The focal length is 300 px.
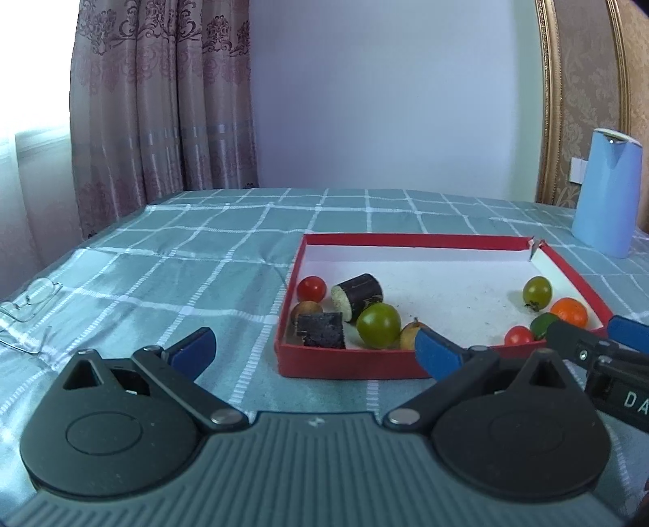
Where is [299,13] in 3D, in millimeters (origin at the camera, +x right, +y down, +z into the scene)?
(-67, -1008, 951)

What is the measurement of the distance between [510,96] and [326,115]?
0.727 metres

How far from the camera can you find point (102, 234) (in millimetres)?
465

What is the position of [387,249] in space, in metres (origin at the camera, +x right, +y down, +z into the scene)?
(0.082, -0.009, 0.343)

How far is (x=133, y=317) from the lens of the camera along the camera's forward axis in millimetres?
253

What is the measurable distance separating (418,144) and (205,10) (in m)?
1.015

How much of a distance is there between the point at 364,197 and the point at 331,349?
0.466 m

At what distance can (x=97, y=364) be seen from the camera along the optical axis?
0.073 metres

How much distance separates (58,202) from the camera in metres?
0.596

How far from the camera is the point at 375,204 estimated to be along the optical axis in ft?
1.840

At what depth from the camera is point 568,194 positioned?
767mm

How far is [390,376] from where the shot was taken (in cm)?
18.8

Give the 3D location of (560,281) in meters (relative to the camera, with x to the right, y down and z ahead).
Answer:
(0.287, 0.028, 0.269)

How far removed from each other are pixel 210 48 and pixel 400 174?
36.22 inches

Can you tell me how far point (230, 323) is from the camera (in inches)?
9.91

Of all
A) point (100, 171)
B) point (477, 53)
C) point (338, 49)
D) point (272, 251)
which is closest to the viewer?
point (272, 251)

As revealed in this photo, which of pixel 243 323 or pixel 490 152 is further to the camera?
pixel 490 152

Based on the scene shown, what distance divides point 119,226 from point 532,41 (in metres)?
1.361

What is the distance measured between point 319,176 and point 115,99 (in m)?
0.850

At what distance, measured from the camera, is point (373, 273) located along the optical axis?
321mm

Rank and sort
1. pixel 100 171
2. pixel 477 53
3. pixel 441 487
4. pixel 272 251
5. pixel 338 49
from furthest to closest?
pixel 338 49 > pixel 477 53 > pixel 100 171 > pixel 272 251 > pixel 441 487

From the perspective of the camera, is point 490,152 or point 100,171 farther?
point 490,152

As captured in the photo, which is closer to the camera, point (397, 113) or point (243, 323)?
point (243, 323)
